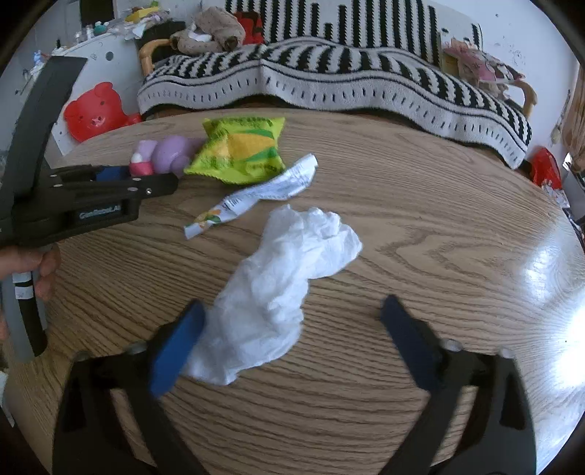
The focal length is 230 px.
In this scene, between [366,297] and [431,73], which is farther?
[431,73]

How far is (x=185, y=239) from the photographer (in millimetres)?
148

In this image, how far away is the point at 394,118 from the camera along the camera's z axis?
1.937 feet

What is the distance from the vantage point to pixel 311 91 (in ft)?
1.94

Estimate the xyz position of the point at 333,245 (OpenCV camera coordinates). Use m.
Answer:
(0.020, 0.003, 0.115)

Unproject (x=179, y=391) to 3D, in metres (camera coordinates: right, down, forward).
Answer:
(-0.061, 0.082, 0.089)

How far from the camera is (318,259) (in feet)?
0.36

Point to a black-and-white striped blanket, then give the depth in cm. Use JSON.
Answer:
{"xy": [329, 73], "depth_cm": 53.9}

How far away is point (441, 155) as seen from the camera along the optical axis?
21.6cm

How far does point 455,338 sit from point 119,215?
0.21 meters

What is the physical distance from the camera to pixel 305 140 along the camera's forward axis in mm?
221

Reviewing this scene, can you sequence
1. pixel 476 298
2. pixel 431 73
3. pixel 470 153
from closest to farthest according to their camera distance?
pixel 476 298 → pixel 470 153 → pixel 431 73

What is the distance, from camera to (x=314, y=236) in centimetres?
11.1

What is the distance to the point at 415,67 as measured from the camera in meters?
0.50

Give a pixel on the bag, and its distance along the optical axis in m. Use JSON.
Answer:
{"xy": [237, 149], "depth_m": 0.149}

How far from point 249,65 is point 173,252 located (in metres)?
0.71

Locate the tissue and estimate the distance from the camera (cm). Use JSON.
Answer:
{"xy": [285, 288], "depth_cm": 9.4}

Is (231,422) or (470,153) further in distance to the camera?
(470,153)

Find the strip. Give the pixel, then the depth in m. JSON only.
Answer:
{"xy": [256, 190], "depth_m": 0.151}

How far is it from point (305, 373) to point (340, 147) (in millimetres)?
201

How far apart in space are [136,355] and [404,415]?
126 mm
